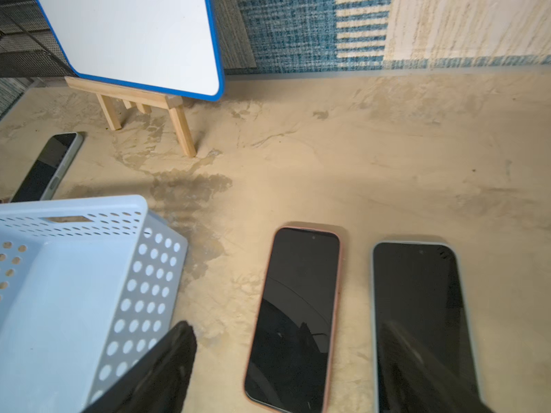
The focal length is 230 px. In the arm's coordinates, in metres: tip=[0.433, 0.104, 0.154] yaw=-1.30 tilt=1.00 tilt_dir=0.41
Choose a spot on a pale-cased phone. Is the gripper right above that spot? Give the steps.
Pale-cased phone: pixel (421, 303)
Going straight down, the gripper lands at: (318, 343)
Gap right in the picture ≈ 0.091 m
Gap up in the picture ≈ 0.030 m
Picture right, in the arm's axes = (cos(yaw), sin(yaw)) = (cos(-1.30), sin(-1.30)) = (0.267, -0.964)
Picture up, in the arm's axes = (-sin(yaw), cos(yaw)) = (0.964, 0.267)
Move = gap right · picture right + gap up · picture up = 0.091 · (0.267, -0.964) + 0.030 · (0.964, 0.267) = (0.053, -0.080) m
Goal = tip + move = (0.433, 0.104) + (0.053, -0.080) = (0.486, 0.024) m
Distance to move = √(0.053² + (-0.080)²) = 0.096 m
Lined up (within 0.02 m)? 0.096 ≥ 0.02, so no
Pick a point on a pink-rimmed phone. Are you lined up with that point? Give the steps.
Pink-rimmed phone: pixel (296, 315)
Going straight down, the gripper lands at: (318, 343)
Gap right in the picture ≈ -0.020 m
Gap up in the picture ≈ 0.022 m
Picture right, in the arm's axes = (cos(yaw), sin(yaw)) = (cos(-1.30), sin(-1.30)) = (0.267, -0.964)
Picture up, in the arm's axes = (-sin(yaw), cos(yaw)) = (0.964, 0.267)
Move = gap right · picture right + gap up · picture up = -0.020 · (0.267, -0.964) + 0.022 · (0.964, 0.267) = (0.016, 0.025) m
Goal = tip + move = (0.433, 0.104) + (0.016, 0.025) = (0.449, 0.129) m
Distance to move = √(0.016² + 0.025²) = 0.030 m
Lined up (within 0.02 m)? 0.030 ≥ 0.02, so no
